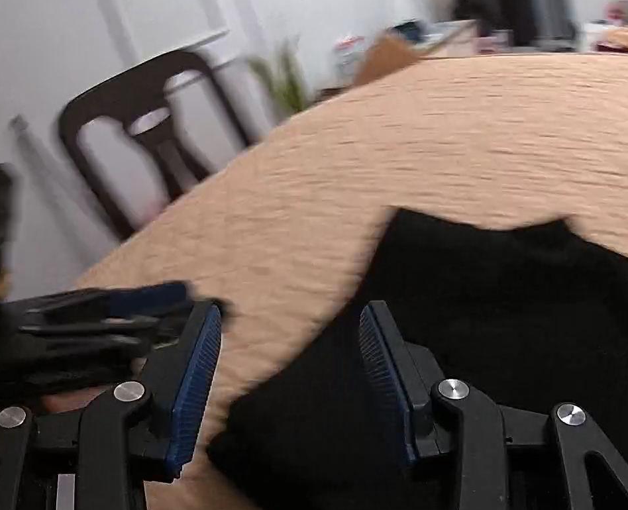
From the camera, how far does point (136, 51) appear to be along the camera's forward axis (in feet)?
4.193

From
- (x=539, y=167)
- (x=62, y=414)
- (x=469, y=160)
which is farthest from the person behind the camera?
(x=469, y=160)

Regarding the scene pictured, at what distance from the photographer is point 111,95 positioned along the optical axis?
25.19 inches

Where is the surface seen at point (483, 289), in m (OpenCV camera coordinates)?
(0.094, 0.020, 0.213)

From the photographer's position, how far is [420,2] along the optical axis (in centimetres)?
262.6

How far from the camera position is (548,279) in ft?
0.650

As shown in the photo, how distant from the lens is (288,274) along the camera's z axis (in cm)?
29.5

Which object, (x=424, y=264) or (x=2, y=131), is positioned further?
(x=2, y=131)

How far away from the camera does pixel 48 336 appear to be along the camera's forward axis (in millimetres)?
143

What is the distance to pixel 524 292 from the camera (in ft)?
0.658

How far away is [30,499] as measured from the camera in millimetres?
51

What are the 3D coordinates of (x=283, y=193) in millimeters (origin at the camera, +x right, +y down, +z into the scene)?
(-31, -62, 403)

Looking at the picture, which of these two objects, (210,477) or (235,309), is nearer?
(210,477)

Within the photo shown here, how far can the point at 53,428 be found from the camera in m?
0.066

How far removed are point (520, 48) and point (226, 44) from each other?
9.767 feet

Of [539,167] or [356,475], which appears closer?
[356,475]

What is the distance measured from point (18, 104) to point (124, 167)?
457mm

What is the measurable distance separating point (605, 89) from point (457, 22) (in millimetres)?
2933

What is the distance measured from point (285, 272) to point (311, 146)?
23.3 cm

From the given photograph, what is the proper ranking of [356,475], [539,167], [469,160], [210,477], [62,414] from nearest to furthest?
[62,414], [356,475], [210,477], [539,167], [469,160]

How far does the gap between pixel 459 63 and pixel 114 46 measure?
1.218 m

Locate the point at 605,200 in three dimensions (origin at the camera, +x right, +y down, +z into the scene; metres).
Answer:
(0.217, -0.033, 0.244)

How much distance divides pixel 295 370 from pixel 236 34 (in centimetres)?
174.0
